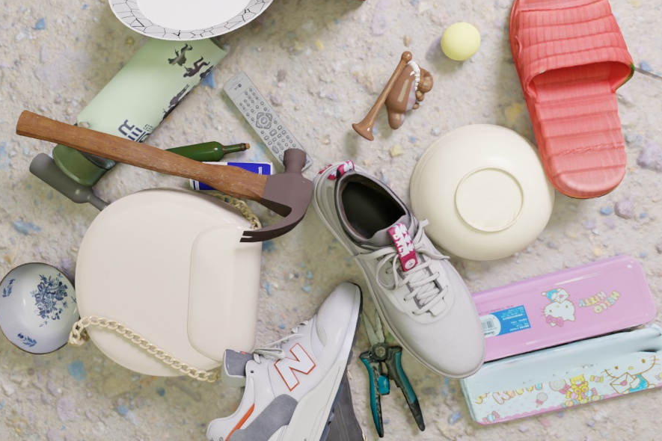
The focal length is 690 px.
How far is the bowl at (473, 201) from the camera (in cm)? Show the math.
Opposite edges: (408, 193), (555, 193)
Actual size parallel to the image plane ≈ 15.3 cm
Apparent size = 555 - 408 = 147 px
Distance from the camera = focal length × actual size / apparent size = 690 × 15.3 / 147 = 71.8 cm
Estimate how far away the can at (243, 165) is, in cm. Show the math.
Opposite edges: (189, 184), (272, 168)
Actual size parallel to the image plane ≈ 9.8 cm
Apparent size = √((272 - 189)² + (184 - 168)²) = 85 px
Distance from the camera = focal length × actual size / apparent size = 690 × 9.8 / 85 = 79.6 cm
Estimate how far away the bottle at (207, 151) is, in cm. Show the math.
Opposite edges: (166, 149), (248, 149)
Actual size parallel to the image plane ≈ 9.6 cm
Apparent size = 248 - 166 = 82 px
Distance from the camera = focal length × actual size / apparent size = 690 × 9.6 / 82 = 80.8 cm
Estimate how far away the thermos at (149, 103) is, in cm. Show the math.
Opposite edges: (211, 37), (75, 181)
Actual size parallel to the image plane ≈ 22.8 cm
Apparent size = √((211 - 75)² + (181 - 37)²) = 198 px
Distance from the camera = focal length × actual size / apparent size = 690 × 22.8 / 198 = 79.5 cm
